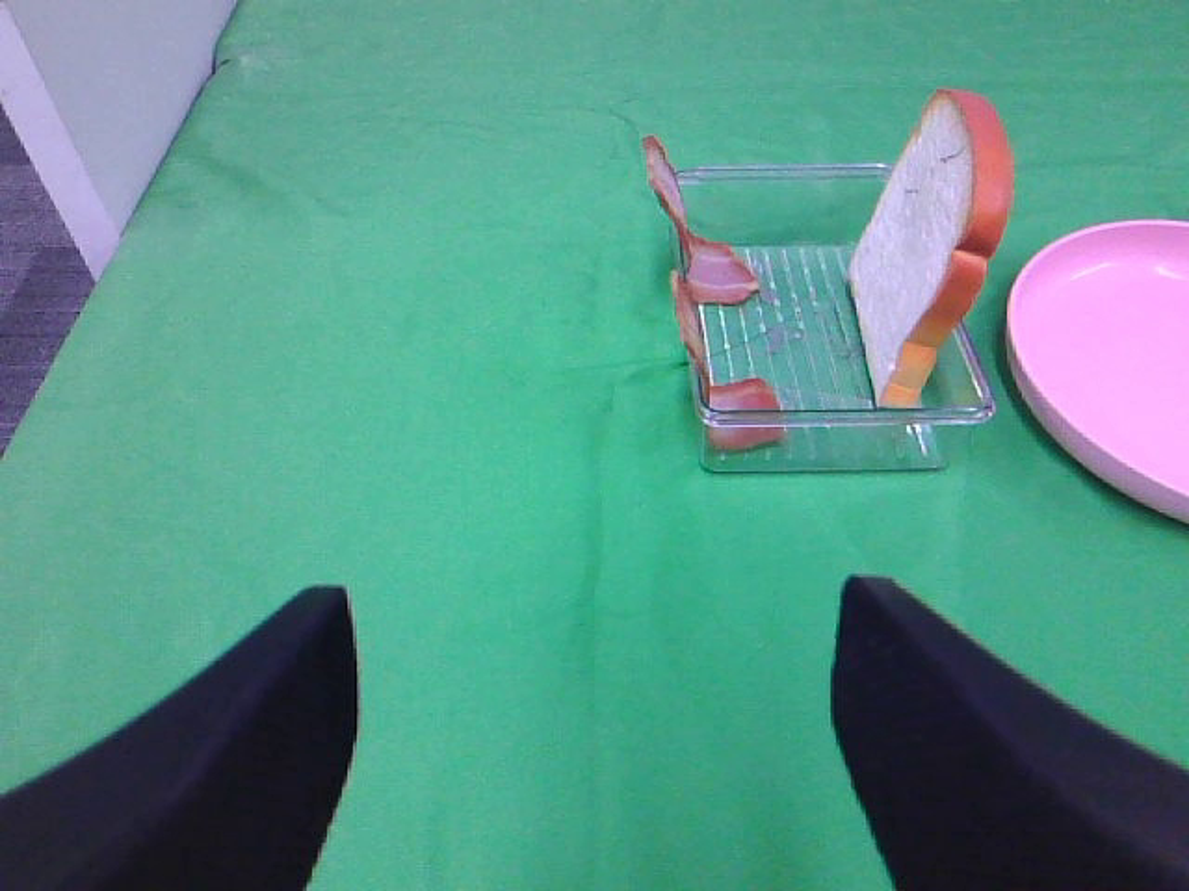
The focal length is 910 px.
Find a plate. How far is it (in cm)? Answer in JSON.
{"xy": [1100, 301], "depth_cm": 51.3}
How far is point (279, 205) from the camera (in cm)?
58.1
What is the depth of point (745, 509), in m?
0.433
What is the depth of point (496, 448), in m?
0.455
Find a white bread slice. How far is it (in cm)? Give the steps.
Pixel: (939, 221)
Opposite edges: (869, 371), (993, 107)
Apparent span = √((993 − 869)² + (371 − 107)²) = 292 px
Actual span ≈ 13.8 cm
Depth = focal length × actual span / apparent span = 910 × 13.8 / 292 = 43.0 cm
